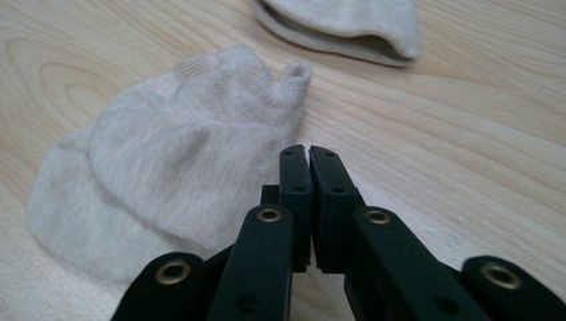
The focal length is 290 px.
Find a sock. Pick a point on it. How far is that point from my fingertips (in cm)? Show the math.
Where the fingertips would meet: at (305, 177), depth ≈ 11.2 cm
Sock: at (365, 30), depth ≈ 13.3 cm
Ahead = object depth − fingertip depth = 13.3 − 11.2 = 2.1 cm
Right of the fingertips ≈ 2.9 cm
Down from the fingertips ≈ -6.7 cm
Straight-line distance = √(ahead² + right² + down²) = √(2.1² + 2.9² + (-6.7)²) = 7.6 cm
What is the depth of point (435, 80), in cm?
14.4
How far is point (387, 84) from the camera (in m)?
0.142
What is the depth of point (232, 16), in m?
0.163
